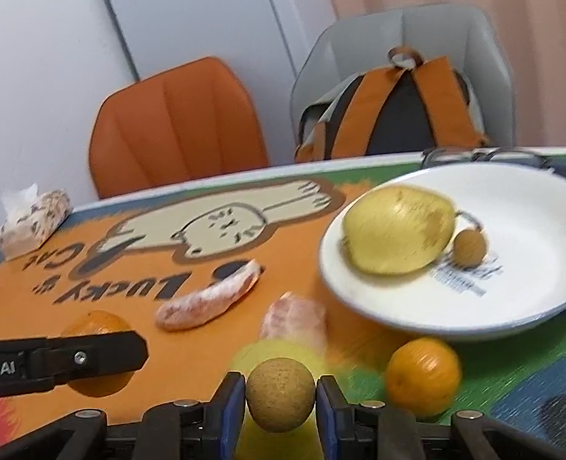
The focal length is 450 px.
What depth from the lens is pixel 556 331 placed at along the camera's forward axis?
23.0 cm

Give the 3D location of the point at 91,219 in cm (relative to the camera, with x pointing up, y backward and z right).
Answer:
(2.2, -69.3, -31.3)

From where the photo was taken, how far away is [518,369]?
0.218m

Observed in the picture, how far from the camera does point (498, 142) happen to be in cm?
69.4

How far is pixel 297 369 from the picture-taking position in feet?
0.425

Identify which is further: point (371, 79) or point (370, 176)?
point (371, 79)

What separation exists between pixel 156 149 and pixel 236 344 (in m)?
0.978

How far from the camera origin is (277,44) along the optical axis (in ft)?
3.653

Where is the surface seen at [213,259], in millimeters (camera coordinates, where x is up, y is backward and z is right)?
(-28, -436, -68)

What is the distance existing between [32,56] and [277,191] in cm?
87.5

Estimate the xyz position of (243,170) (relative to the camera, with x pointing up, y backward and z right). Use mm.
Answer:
(156, -1156, -101)

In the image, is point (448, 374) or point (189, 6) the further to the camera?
point (189, 6)

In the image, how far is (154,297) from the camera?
406 mm

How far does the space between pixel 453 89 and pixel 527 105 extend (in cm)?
87.2

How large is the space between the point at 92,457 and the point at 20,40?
119.9 cm

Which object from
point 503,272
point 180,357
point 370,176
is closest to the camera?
point 503,272

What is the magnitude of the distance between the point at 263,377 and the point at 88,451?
64mm

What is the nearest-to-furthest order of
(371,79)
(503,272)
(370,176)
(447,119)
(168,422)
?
1. (168,422)
2. (503,272)
3. (370,176)
4. (447,119)
5. (371,79)

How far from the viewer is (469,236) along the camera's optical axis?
293mm

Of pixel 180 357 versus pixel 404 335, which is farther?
pixel 180 357

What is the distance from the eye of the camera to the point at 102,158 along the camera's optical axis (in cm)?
113.3

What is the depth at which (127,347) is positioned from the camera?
0.160 metres

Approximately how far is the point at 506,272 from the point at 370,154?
18.96 inches
